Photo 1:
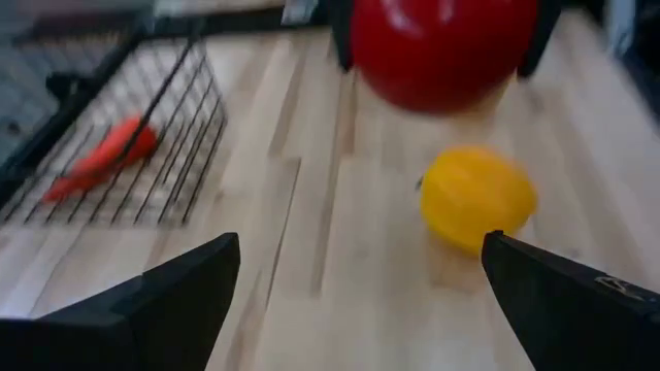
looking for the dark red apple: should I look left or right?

right

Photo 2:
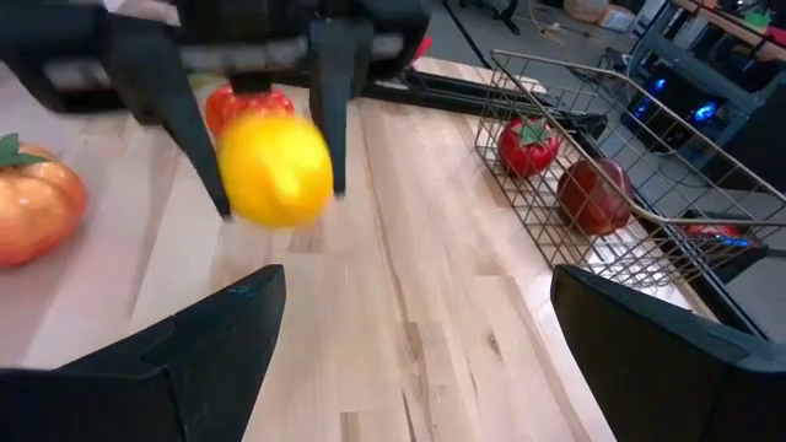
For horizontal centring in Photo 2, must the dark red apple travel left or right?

left

